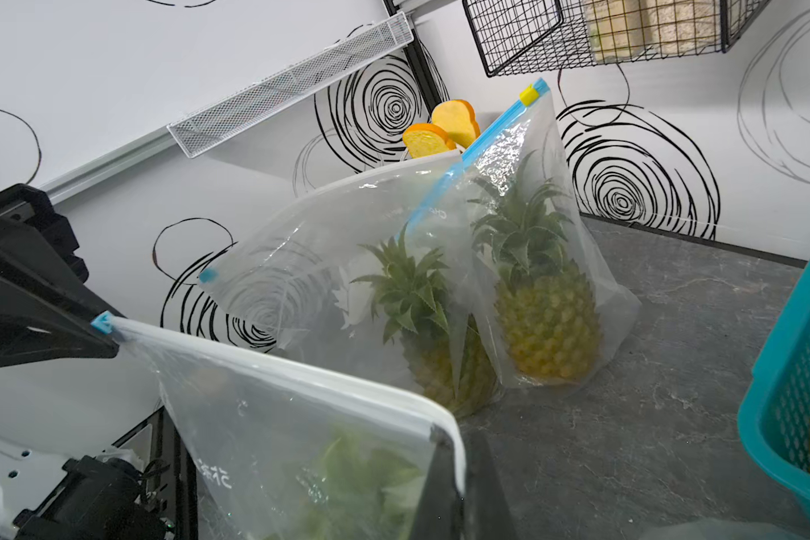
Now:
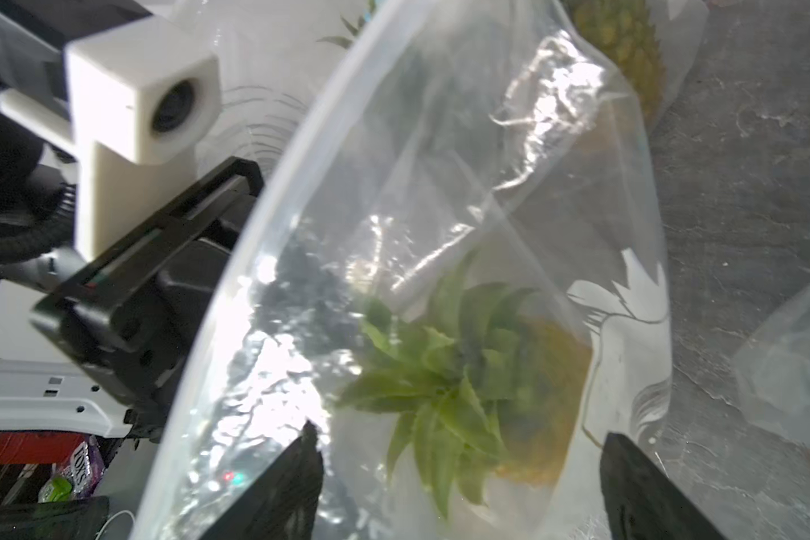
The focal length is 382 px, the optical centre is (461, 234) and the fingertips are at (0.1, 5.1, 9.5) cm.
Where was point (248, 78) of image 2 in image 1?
[307, 247]
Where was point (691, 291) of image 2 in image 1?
out of view
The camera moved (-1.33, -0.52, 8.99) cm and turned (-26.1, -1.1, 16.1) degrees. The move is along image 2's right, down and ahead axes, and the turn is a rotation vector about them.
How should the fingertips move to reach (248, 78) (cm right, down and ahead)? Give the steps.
Match in image 1: (307, 247)
Lens distortion: small, but non-square pixels can throw off triangulation
Depth ≈ 23.9 cm
Right of the camera ≈ -13.4 cm
Down from the camera ≈ -9.1 cm
From the fingertips = (right, down, depth) - fingertips = (-13.4, -9.1, 23.9) - (0.1, 5.1, 9.5) = (-13.5, -14.2, 14.4) cm
Is that point where the fingertips would close? no
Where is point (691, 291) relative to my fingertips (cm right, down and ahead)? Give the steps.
Match in image 1: out of view, so can't triangulate
Depth ≈ 29.3 cm
Right of the camera ≈ 17.7 cm
Down from the camera ≈ 4.1 cm
From the fingertips = (right, down, depth) - fingertips = (17.7, 4.1, 29.3) - (0.1, 5.1, 9.5) = (17.6, -1.0, 19.8) cm
Is that point where the fingertips would close? no
